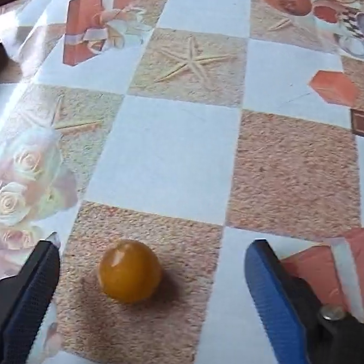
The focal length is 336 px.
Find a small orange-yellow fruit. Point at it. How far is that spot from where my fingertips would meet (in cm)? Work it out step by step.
Where the fingertips would meet: at (154, 253), depth ~ 12.9 cm
Small orange-yellow fruit: at (129, 270), depth ~ 10.9 cm
Ahead = object depth - fingertip depth = 10.9 - 12.9 = -2.0 cm
Right of the fingertips ~ -0.8 cm
Down from the fingertips ~ 0.0 cm
Total distance = sqrt(ahead**2 + right**2 + down**2) = sqrt((-2.0)**2 + (-0.8)**2 + 0.0**2) = 2.2 cm
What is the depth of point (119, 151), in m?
0.162
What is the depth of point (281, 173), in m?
0.147
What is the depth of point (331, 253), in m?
0.123
